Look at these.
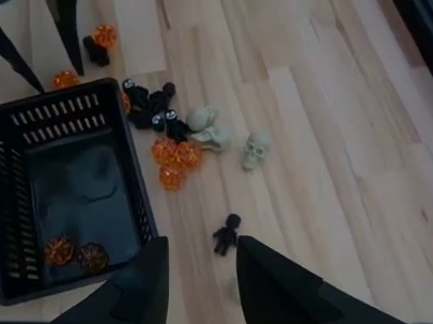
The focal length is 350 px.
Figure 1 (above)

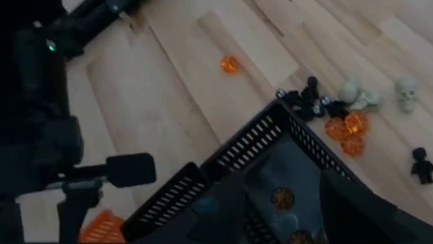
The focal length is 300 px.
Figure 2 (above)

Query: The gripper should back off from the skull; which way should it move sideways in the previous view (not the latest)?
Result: Left.
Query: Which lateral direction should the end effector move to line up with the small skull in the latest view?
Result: Right.
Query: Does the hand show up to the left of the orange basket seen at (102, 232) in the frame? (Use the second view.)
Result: No.
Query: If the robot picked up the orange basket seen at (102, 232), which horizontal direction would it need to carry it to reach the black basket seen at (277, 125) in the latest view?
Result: Right.
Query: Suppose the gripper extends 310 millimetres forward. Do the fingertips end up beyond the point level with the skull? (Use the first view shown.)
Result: Yes.
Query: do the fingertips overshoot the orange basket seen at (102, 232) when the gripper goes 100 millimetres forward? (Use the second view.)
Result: No.
